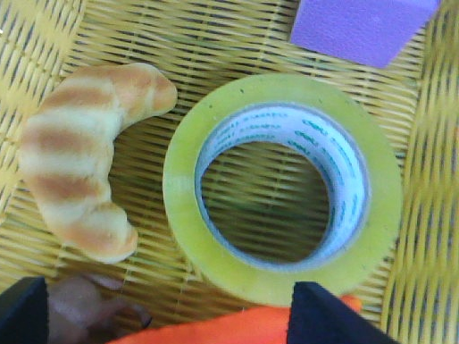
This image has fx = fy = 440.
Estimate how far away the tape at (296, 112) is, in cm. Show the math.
Actual span ≈ 11.1 cm
Edges: (166, 212), (396, 164)
Span in pixels = sqrt((396 - 166)^2 + (212 - 164)^2) = 235 px
Depth = focal length * actual span / span in pixels = 440 * 11.1 / 235 = 20.8 cm
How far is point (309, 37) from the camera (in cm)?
26.0
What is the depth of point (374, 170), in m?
0.209
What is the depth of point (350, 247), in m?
0.201
